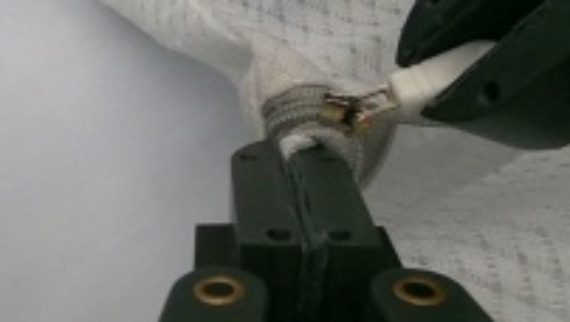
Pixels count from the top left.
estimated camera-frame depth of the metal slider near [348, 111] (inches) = 3.8
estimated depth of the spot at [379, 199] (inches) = 6.7
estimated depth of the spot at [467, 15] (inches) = 3.8
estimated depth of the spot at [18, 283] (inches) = 6.3
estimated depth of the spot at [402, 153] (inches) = 7.0
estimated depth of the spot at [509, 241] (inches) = 6.0
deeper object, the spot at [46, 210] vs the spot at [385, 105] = spot at [46, 210]
